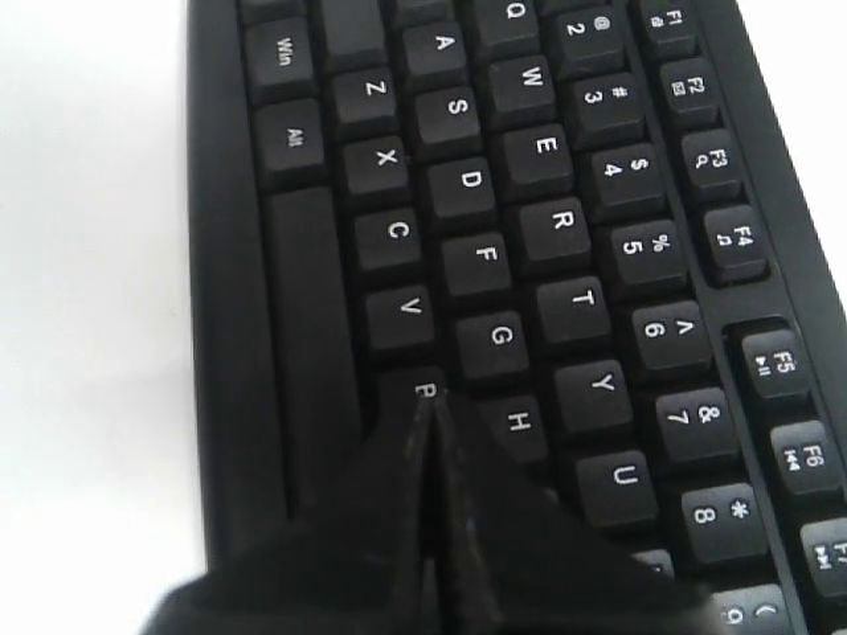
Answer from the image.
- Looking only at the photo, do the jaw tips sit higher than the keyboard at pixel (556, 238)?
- No.
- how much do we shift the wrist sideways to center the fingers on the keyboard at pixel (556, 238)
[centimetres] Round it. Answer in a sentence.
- To line the gripper up with the keyboard at pixel (556, 238), it needs to move 3 centimetres to the right.
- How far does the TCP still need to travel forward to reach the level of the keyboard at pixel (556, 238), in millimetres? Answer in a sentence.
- In the gripper's forward direction, the gap from the tips to the keyboard at pixel (556, 238) measures 40 millimetres.
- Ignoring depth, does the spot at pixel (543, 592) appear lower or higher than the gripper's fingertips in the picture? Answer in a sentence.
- In the picture, the spot at pixel (543, 592) appears lower than the gripper's fingertips.
